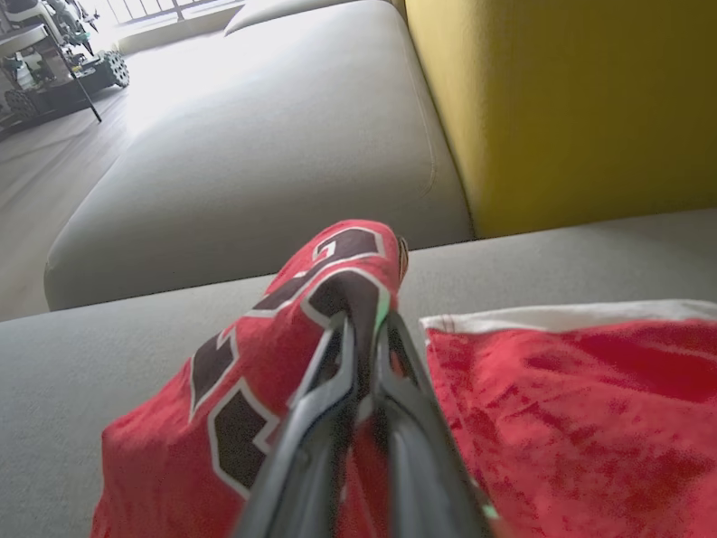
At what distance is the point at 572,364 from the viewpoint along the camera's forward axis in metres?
0.203

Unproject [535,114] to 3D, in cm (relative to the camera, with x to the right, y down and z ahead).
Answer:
(16.3, -14.2, 41.3)

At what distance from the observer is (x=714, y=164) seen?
15.98 inches

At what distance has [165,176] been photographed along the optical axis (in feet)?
2.080

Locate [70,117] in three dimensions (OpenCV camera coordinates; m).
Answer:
(-1.613, -0.850, 2.493)

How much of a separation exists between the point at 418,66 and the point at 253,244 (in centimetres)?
56.6

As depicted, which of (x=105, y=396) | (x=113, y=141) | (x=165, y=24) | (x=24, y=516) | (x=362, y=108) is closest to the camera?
(x=24, y=516)

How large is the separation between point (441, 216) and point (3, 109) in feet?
10.430

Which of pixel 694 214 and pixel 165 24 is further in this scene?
pixel 165 24

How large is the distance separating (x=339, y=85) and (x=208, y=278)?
0.425 metres

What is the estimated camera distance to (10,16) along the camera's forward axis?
2323 millimetres

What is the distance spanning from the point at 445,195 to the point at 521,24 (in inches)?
7.96

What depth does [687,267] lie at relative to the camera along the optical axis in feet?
1.042

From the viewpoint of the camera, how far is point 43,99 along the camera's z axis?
2.541m

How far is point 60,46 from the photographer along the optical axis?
2.472 meters

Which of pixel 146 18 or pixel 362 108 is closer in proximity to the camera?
pixel 362 108

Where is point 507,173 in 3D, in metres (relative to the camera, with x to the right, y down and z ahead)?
(0.152, -0.098, 0.459)

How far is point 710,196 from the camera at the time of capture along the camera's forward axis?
16.62 inches

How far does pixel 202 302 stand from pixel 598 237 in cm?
34.0

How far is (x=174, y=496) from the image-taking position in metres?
0.108

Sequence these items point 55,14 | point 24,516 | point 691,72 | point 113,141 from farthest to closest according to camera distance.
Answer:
point 55,14 → point 113,141 → point 691,72 → point 24,516

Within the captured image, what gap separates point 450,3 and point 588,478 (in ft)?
1.654

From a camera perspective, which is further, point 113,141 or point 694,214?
point 113,141
